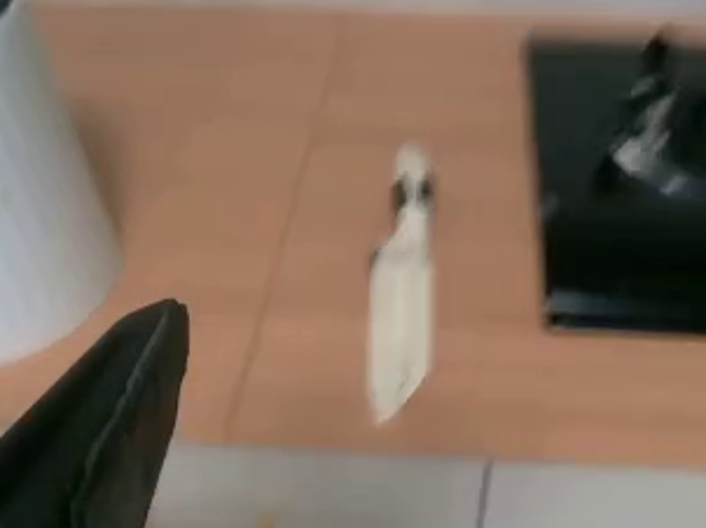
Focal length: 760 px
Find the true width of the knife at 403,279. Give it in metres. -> 0.045 m
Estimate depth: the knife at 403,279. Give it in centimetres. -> 54.2 cm
